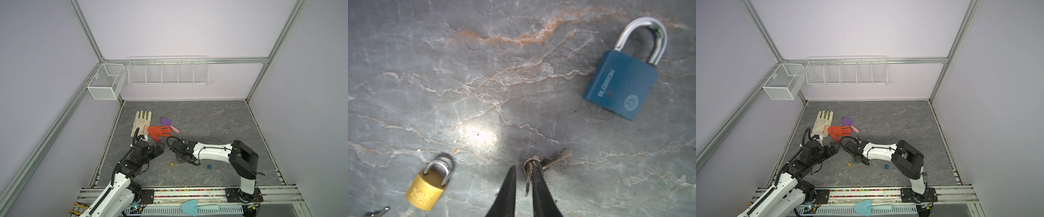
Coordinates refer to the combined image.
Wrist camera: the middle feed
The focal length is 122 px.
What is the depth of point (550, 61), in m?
0.093
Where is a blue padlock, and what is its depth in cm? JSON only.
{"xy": [621, 86], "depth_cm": 8.1}
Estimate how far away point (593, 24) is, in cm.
8.8
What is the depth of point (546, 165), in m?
0.104
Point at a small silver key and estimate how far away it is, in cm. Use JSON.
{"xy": [556, 159], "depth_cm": 10.3}
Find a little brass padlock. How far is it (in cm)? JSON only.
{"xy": [425, 192], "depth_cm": 10.0}
